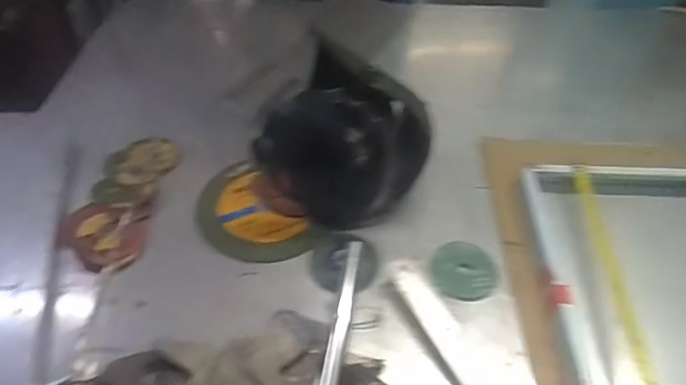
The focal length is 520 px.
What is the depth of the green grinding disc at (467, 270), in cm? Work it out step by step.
Edges: (429, 270), (496, 270)
Real span ≈ 9.3 cm
Apparent span = 496 - 429 = 67 px
Depth = focal length · real span / apparent span = 520 · 9.3 / 67 = 72.2 cm
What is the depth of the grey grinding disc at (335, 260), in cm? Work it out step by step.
Edges: (310, 262), (378, 262)
Real span ≈ 9.3 cm
Apparent span = 378 - 310 = 68 px
Depth = focal length · real span / apparent span = 520 · 9.3 / 68 = 71.1 cm
